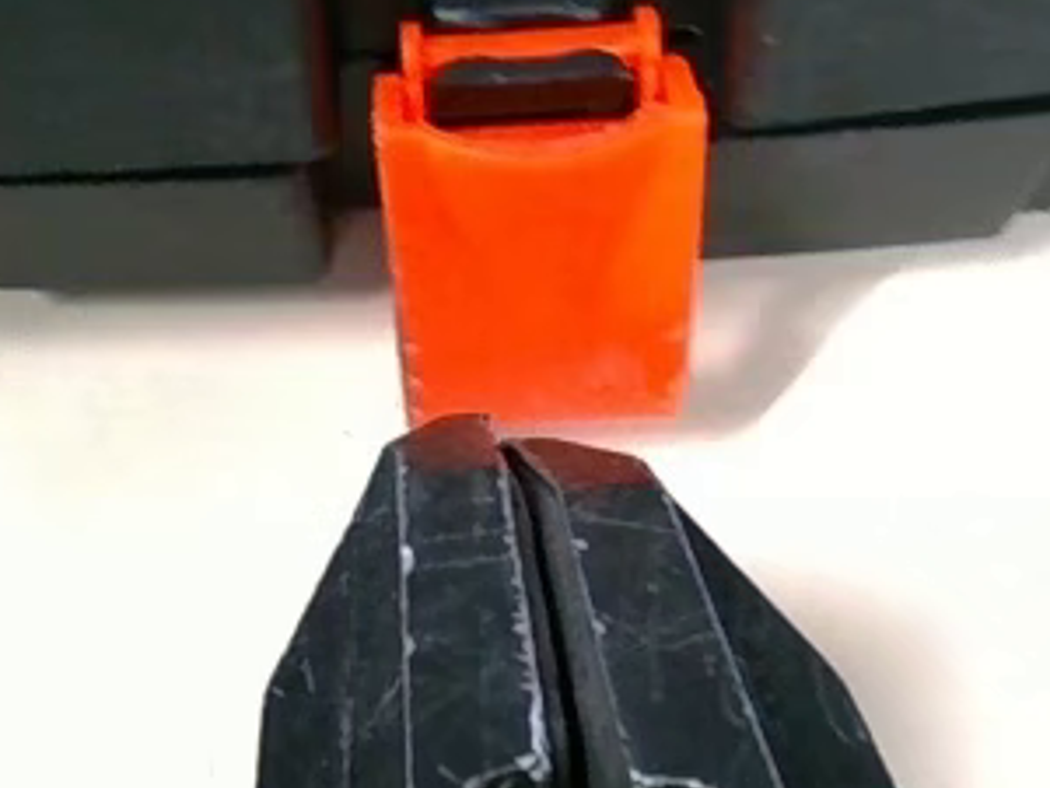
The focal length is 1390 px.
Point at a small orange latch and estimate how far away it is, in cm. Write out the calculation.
Position in the image: (533, 250)
Endpoints: (388, 227), (706, 208)
Size in pixels = √((706 − 388)² + (227 − 208)²) = 319 px
Actual size ≈ 2.7 cm
Depth = focal length × actual size ÷ size in pixels = 1390 × 2.7 ÷ 319 = 11.8 cm
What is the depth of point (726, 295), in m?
0.15
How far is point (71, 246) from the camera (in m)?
0.14
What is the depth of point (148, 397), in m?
0.15
